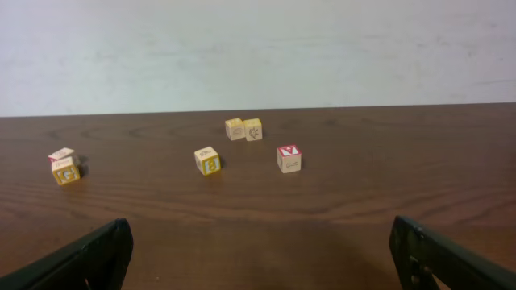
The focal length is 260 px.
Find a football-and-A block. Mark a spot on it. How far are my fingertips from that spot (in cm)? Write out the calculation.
Where the fingertips would meet: at (255, 240), depth: about 9.5 cm
Football-and-A block: at (65, 170), depth: about 40.8 cm
Forward = object depth - fingertip depth = 40.8 - 9.5 = 31.3 cm
Right of the fingertips: about -29.9 cm
Down from the fingertips: about 0.7 cm
Straight-line distance = sqrt(forward^2 + right^2 + down^2) = sqrt(31.3^2 + (-29.9)^2 + 0.7^2) = 43.3 cm
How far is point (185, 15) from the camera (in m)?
0.527
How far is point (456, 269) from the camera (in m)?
0.062
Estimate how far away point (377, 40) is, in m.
0.513
